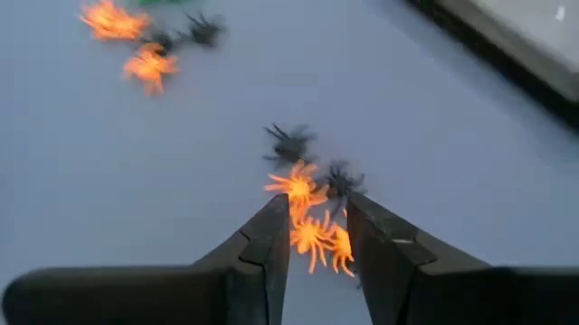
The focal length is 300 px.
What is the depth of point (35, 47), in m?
0.21
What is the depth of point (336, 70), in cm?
20.7
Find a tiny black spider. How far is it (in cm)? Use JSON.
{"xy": [290, 148], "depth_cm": 18.4}
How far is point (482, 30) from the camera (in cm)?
21.0
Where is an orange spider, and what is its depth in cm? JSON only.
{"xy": [115, 25], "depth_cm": 20.9}
